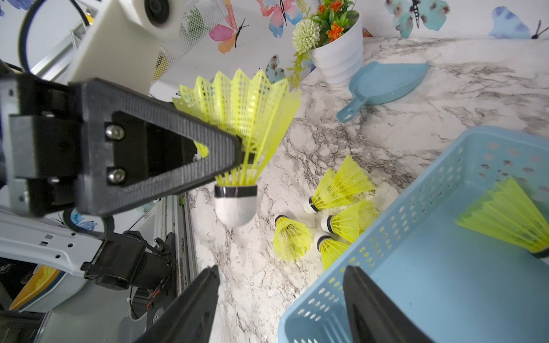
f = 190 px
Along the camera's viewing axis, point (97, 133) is 8.4 cm out.
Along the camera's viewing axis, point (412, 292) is 21.7 cm out.
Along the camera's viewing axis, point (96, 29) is 9.6 cm out.
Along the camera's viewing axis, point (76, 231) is 31.4 cm out.
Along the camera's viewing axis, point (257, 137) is 9.5 cm out.
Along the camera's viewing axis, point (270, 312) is 28.5 cm out.
